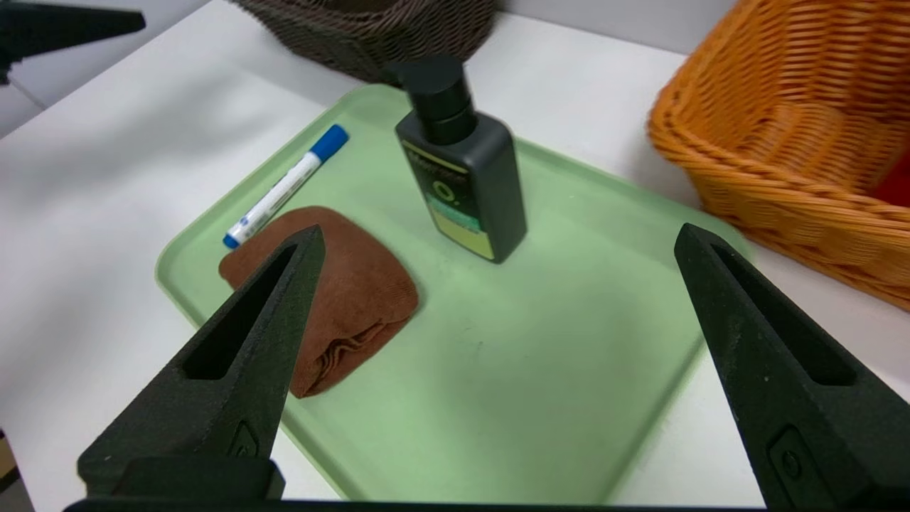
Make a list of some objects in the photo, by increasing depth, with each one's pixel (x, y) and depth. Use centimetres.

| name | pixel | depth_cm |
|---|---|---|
| black bottle | [462, 159] | 24.0 |
| green tray | [541, 375] | 27.3 |
| brown cloth | [365, 296] | 27.8 |
| orange wicker basket | [783, 122] | 32.9 |
| dark brown wicker basket | [357, 38] | 36.5 |
| blue and white marker | [335, 137] | 41.9 |

